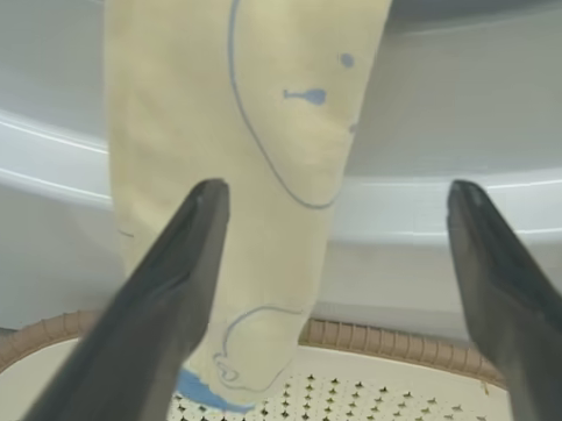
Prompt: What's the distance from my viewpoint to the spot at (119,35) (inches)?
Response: Approximately 5.2in.

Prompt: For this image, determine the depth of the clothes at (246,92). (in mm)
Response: Approximately 131mm.

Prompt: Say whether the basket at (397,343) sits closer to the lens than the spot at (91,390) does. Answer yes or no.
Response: No.

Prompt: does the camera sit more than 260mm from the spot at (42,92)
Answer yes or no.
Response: No.

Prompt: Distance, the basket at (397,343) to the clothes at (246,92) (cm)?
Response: Approximately 17.7cm.

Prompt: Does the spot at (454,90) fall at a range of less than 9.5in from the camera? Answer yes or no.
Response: Yes.

